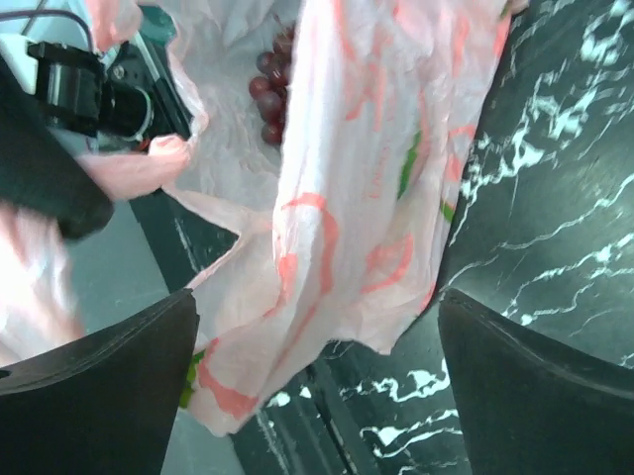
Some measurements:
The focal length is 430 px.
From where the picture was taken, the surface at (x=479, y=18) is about 12 inches away.
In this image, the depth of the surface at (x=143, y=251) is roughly 21 inches.
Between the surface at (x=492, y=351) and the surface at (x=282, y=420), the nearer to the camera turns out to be the surface at (x=492, y=351).
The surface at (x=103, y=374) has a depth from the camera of 3 inches.
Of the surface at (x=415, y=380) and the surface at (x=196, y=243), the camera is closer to the surface at (x=415, y=380).
